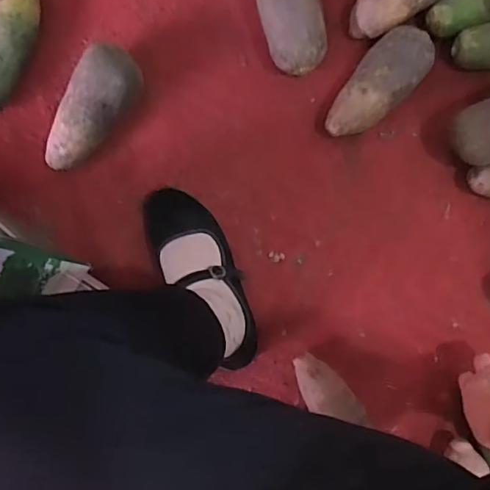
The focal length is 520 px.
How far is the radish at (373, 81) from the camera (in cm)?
64.8
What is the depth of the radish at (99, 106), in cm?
65.5
